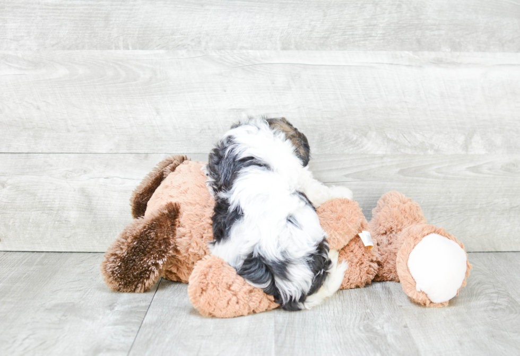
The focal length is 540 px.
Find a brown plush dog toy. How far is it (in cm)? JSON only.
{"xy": [225, 291], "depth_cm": 65.1}
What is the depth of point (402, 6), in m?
0.808
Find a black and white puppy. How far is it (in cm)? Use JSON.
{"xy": [273, 212], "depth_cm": 65.4}
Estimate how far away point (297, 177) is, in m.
0.688
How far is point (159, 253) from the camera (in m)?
0.690
